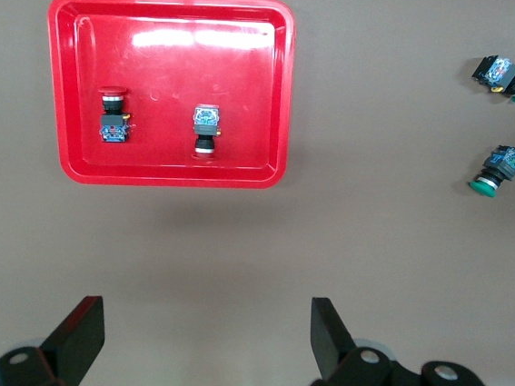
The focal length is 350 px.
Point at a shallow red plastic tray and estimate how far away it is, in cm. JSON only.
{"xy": [183, 52], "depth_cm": 50.5}
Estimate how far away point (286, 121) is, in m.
0.508
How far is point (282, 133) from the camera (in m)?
0.512
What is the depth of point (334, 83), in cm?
52.2
